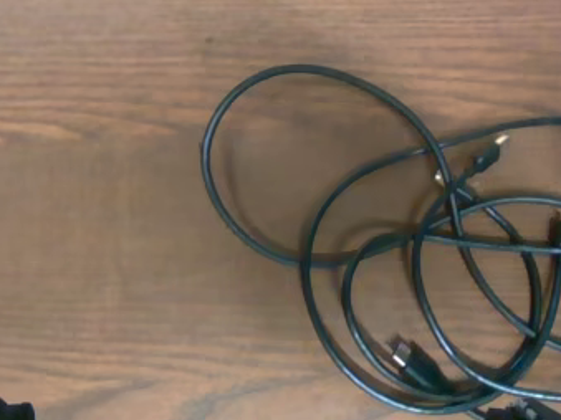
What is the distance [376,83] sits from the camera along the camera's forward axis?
41.8 centimetres

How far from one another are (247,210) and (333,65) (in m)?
0.136

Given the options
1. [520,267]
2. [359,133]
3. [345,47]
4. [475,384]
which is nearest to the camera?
[475,384]

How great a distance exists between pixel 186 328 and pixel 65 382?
87 millimetres

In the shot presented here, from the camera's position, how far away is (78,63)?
432 millimetres

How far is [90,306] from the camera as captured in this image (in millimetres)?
361

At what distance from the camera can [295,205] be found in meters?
0.383

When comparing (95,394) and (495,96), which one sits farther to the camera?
(495,96)

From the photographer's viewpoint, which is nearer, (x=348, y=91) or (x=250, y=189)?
(x=250, y=189)

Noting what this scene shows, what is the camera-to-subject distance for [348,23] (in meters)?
0.438

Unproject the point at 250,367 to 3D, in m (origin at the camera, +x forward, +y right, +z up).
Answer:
(0.344, -0.020, -0.103)

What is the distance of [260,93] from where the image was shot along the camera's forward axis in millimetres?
417

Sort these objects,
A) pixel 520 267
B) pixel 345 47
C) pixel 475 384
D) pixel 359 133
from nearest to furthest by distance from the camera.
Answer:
pixel 475 384 → pixel 520 267 → pixel 359 133 → pixel 345 47

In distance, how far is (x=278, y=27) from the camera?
0.439 meters

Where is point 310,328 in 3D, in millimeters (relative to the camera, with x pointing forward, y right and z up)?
(353, 19, -78)

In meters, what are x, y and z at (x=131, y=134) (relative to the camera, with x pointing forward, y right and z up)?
(0.407, -0.113, 0.057)

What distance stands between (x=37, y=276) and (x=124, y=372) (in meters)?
0.094

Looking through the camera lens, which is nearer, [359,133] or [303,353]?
[303,353]

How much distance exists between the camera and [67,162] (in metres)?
0.400

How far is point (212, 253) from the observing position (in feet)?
1.220

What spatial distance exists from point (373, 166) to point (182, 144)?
0.141 m

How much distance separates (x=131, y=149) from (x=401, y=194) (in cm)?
20.1

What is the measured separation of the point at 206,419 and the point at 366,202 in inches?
7.17
